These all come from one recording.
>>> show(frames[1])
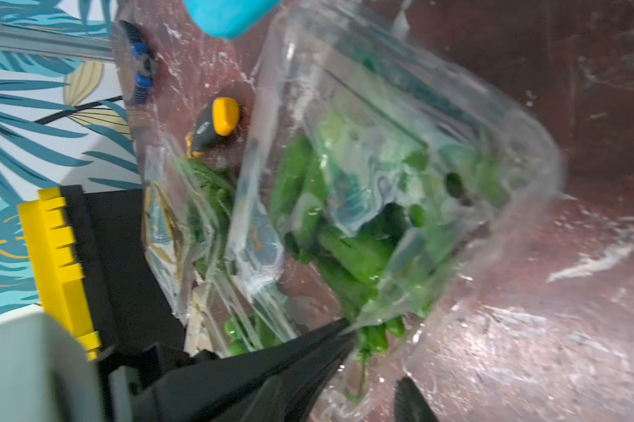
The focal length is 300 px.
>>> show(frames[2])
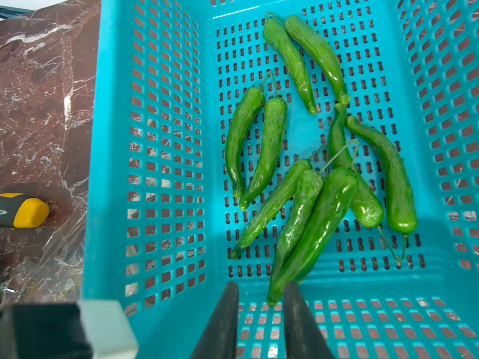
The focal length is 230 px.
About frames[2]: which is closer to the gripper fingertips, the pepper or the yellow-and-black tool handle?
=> The pepper
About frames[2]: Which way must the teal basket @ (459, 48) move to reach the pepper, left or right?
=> Left
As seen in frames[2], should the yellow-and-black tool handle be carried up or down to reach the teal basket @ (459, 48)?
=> Up
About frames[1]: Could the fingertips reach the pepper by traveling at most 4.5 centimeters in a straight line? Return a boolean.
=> False
